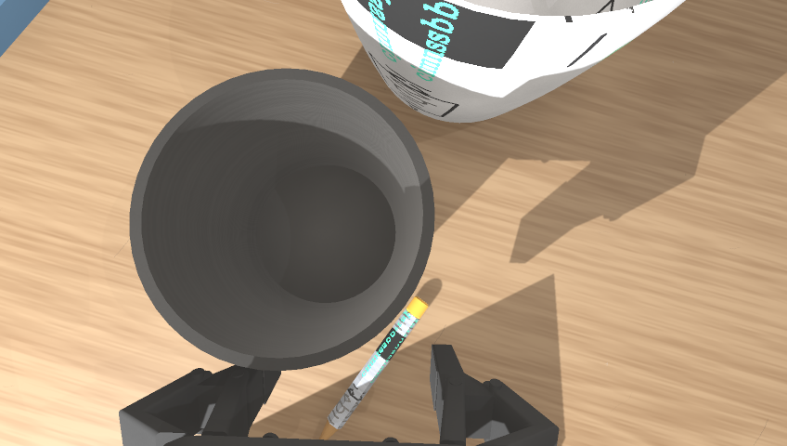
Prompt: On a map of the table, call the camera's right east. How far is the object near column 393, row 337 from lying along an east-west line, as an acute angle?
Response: 53°.

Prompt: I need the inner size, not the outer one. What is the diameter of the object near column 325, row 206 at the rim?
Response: 3.8 inches.

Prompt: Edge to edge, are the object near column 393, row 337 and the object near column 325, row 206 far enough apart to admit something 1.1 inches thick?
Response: No.

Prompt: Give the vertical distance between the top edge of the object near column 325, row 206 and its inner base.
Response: 3.5 inches.

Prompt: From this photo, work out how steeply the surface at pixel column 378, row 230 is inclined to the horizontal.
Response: 0°.

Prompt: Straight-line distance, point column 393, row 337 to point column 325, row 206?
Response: 3.4 inches.

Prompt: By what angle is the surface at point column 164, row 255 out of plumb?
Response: 1°.

